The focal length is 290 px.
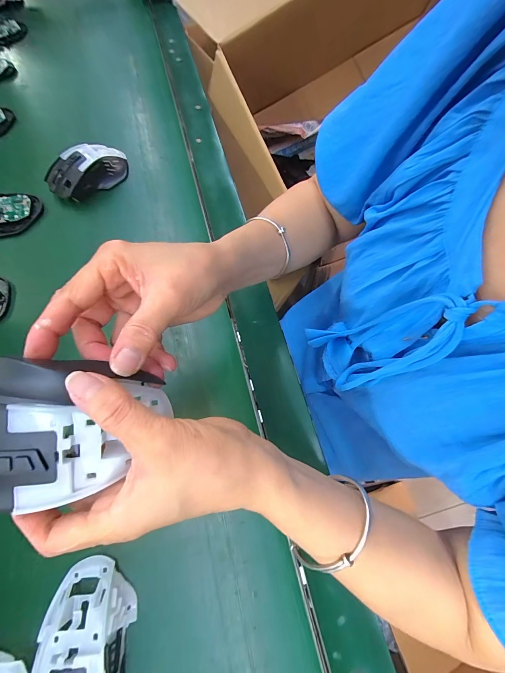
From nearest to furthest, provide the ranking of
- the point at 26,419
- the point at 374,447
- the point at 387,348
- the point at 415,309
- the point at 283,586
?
the point at 26,419 → the point at 415,309 → the point at 387,348 → the point at 283,586 → the point at 374,447

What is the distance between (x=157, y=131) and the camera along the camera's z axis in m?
0.478

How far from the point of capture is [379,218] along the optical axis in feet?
0.728

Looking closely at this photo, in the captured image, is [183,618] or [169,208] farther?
[169,208]

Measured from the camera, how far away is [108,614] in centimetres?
22.5

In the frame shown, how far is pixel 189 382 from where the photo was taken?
39.0 cm

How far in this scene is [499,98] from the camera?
0.500 ft

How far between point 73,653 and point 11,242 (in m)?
0.449

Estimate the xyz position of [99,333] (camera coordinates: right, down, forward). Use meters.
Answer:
(-0.102, -0.002, 0.195)

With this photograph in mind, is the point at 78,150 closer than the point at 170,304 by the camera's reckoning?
No

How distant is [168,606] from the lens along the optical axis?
247 mm

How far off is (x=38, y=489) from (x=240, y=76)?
2.292ft

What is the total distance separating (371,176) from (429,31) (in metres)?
0.086

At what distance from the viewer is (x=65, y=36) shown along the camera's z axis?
66.4 centimetres

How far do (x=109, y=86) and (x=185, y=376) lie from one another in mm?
958

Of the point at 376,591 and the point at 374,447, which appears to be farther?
the point at 374,447

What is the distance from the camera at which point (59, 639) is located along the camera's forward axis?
21.4cm

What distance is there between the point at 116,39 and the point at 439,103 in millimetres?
887

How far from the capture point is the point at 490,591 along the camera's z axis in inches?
6.84

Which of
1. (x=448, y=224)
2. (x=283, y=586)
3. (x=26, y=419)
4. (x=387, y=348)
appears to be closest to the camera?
(x=26, y=419)

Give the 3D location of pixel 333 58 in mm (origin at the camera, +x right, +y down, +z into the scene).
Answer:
(170, -582, 614)

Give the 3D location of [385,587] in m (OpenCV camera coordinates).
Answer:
(0.084, 0.159, 0.186)

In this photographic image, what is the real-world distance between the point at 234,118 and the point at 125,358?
1.766 feet
